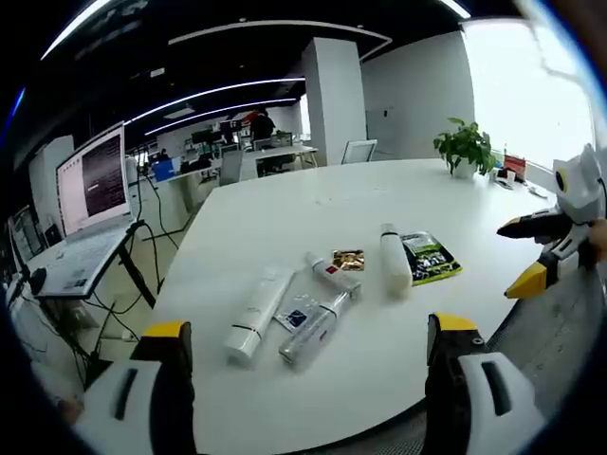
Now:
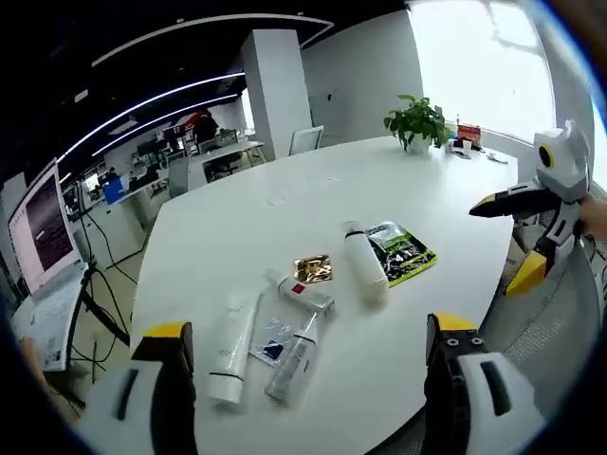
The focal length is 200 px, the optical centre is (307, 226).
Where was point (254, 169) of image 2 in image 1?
[305, 171]
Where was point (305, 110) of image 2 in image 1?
[361, 123]
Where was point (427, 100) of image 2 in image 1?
[476, 125]
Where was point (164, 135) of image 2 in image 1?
[220, 127]
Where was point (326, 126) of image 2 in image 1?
[380, 141]
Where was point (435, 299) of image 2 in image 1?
[453, 302]
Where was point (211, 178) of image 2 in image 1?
[263, 175]
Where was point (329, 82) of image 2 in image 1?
[385, 98]
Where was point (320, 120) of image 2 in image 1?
[374, 135]
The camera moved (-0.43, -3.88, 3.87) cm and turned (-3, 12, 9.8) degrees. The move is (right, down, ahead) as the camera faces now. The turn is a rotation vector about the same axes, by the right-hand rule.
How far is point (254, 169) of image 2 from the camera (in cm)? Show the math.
In image 1: (305, 171)
Lens distortion: small
Corrected for the turn = (305, 171) rotated by (3, -12, -9.8) degrees = (251, 163)
Shift in y = 163 - 169 = -6 px, too small to triangulate
Depth by eye ≈ 105.4 cm
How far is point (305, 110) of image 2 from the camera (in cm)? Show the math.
In image 1: (361, 123)
Lens distortion: too large to triangulate
Depth by eye ≈ 276.9 cm
